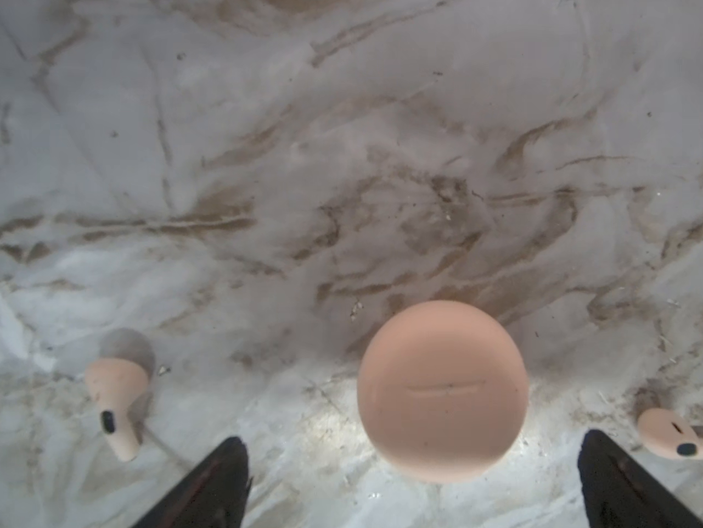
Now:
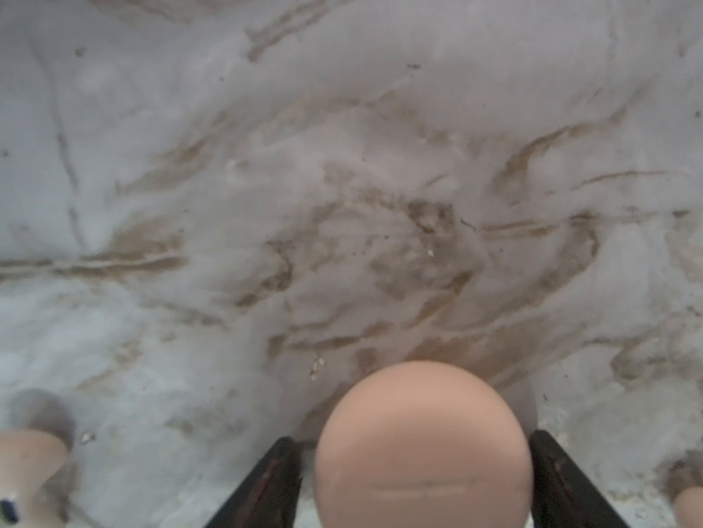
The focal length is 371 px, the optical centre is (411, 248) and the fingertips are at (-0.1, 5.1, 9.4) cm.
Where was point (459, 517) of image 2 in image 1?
[473, 413]
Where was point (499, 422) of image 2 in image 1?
[504, 343]
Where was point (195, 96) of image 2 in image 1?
[269, 92]
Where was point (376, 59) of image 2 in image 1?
[409, 67]
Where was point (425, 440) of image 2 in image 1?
[447, 352]
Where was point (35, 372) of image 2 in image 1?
[124, 314]
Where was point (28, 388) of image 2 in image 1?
[117, 327]
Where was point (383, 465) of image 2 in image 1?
[415, 372]
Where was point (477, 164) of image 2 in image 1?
[485, 148]
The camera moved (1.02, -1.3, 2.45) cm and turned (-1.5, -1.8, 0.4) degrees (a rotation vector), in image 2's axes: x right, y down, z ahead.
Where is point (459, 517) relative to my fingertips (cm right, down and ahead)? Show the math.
Same point in image 1: (473, 413)
Lens distortion: small
Without the rotation = (473, 413) rotated by (1.5, 1.8, -0.4) degrees = (485, 402)
Disparity in y = 402 - 517 = -115 px
Pixels from centre = 402 - 248 = 154 px
Depth = (focal length * move down - pixels from centre * move ahead) / disparity = (371 * (-1.3) - 154 * 2.45) / (-115) = (-482.3 - 377.3) / (-115) = -859.6 / (-115) = 7.5 cm
Right of the camera ~ 1.0 cm
Down from the camera ~ 5.1 cm
Offset = (right, down, depth) - fingertips = (1.0, 5.1, 7.5) - (-0.1, 5.1, 9.4) = (1.1, 0.0, -1.9) cm
Between the fingers? yes
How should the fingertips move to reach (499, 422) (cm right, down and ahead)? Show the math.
Same point in image 1: (504, 343)
Lens distortion: small
Without the rotation = (504, 343) rotated by (1.5, 1.8, -0.4) degrees = (516, 333)
Disparity in y = 333 - 422 = -89 px
Pixels from centre = 333 - 248 = 85 px
Depth = (focal length * move down - pixels from centre * move ahead) / disparity = (371 * (-1.3) - 85 * 2.45) / (-89) = (-482.3 - 208.25) / (-89) = -690.55 / (-89) = 7.8 cm
Right of the camera ~ 1.8 cm
Down from the camera ~ 3.4 cm
Offset = (right, down, depth) - fingertips = (1.8, 3.4, 7.8) - (-0.1, 5.1, 9.4) = (1.9, -1.7, -1.6) cm
Between the fingers? no
